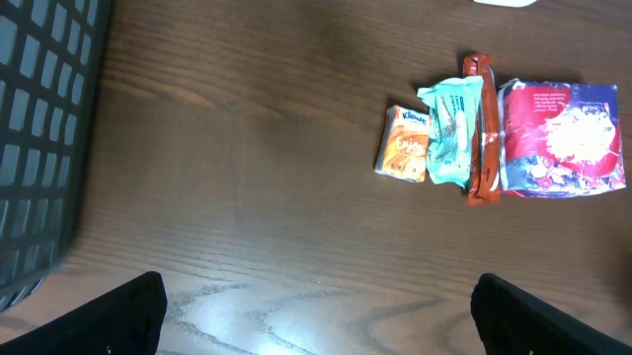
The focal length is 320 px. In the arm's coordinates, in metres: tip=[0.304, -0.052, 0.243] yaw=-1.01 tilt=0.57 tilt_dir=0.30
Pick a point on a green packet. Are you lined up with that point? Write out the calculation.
Green packet: at (450, 99)
Where the gripper would land: (277, 229)
Error right in the picture ≈ 0.177 m
Error up in the picture ≈ 0.140 m
Picture right, in the arm's axes = (cos(yaw), sin(yaw)) = (cos(-1.01), sin(-1.01)) = (0.532, -0.847)
Picture up, in the arm's axes = (-sin(yaw), cos(yaw)) = (0.847, 0.532)
Move = error right * picture right + error up * picture up = 0.177 * (0.532, -0.847) + 0.140 * (0.847, 0.532) = (0.213, -0.075) m
Goal = tip + move = (0.304, -0.052) + (0.213, -0.075) = (0.517, -0.127) m
Length of the move = sqrt(0.213^2 + (-0.075)^2) = 0.226 m
Lined up (within 0.02 m)? 0.226 >= 0.02, so no
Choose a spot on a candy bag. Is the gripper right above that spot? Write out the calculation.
Candy bag: at (563, 143)
Where the gripper would land: (277, 229)
Error right in the picture ≈ 0.293 m
Error up in the picture ≈ 0.095 m
Picture right, in the arm's axes = (cos(yaw), sin(yaw)) = (cos(-1.01), sin(-1.01)) = (0.532, -0.847)
Picture up, in the arm's axes = (-sin(yaw), cos(yaw)) = (0.847, 0.532)
Move = error right * picture right + error up * picture up = 0.293 * (0.532, -0.847) + 0.095 * (0.847, 0.532) = (0.236, -0.198) m
Goal = tip + move = (0.304, -0.052) + (0.236, -0.198) = (0.540, -0.250) m
Length of the move = sqrt(0.236^2 + (-0.198)^2) = 0.308 m
Lined up (within 0.02 m)? 0.308 >= 0.02, so no
